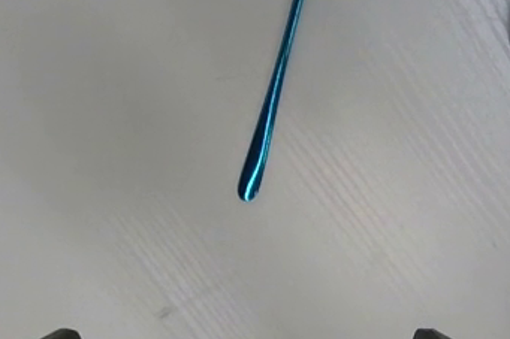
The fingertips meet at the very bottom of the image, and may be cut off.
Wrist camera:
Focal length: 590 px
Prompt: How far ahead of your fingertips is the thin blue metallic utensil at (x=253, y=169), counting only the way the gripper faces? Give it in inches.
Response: 6.1 in.

